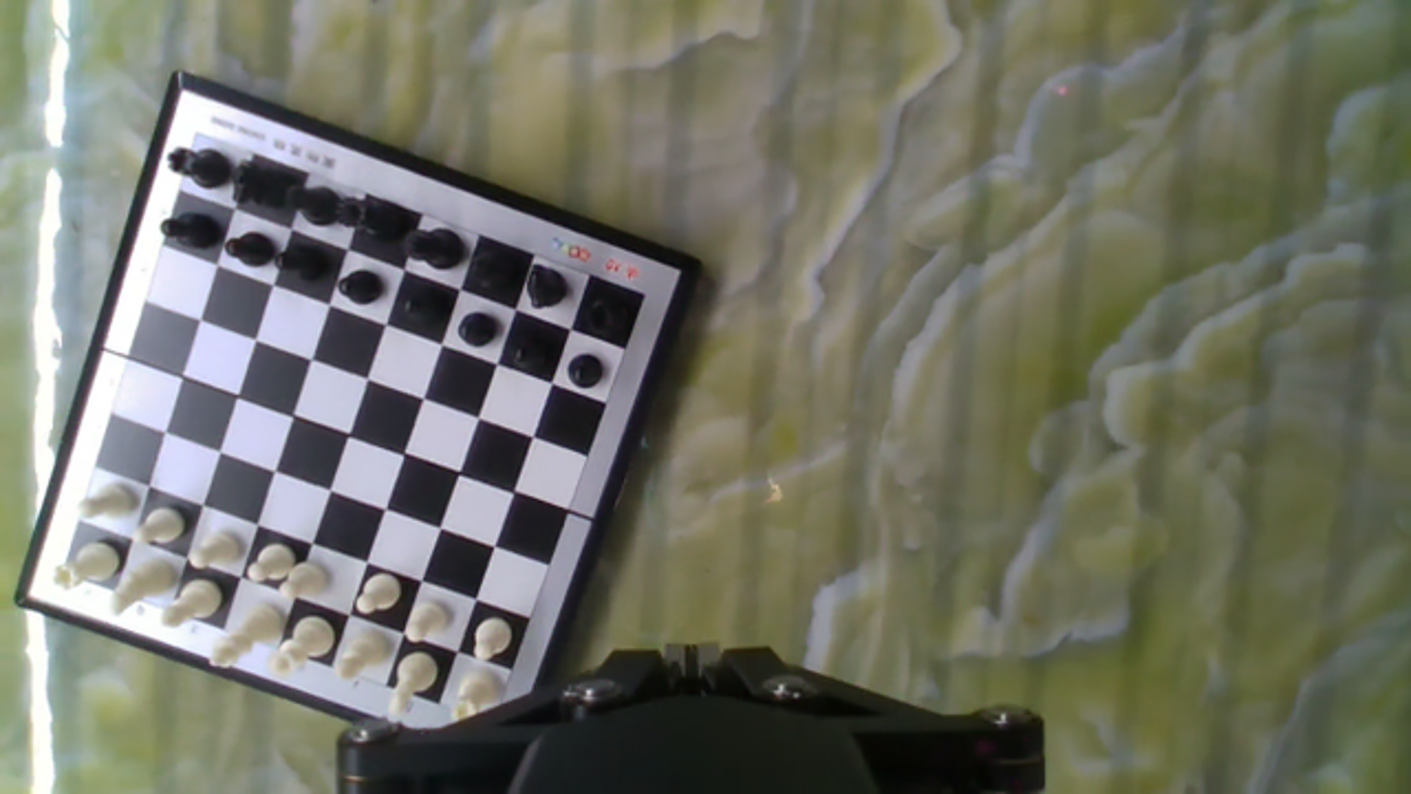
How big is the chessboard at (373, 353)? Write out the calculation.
Real size ≈ 21.5 cm
Opposite edges: (258, 687), (438, 166)
Size in pixels = √((438 - 258)² + (687 - 166)²) = 551 px
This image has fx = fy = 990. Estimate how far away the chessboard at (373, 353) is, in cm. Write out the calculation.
Distance from the camera = focal length × real size / size in pixels = 990 × 21.5 / 551 = 38.6 cm
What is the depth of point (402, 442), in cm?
38.5
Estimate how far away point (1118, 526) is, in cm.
40.4
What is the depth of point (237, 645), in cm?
38.7
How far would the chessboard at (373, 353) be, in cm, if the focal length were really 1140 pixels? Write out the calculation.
Distance from the camera = focal length × real size / size in pixels = 1140 × 21.5 / 551 = 44.5 cm
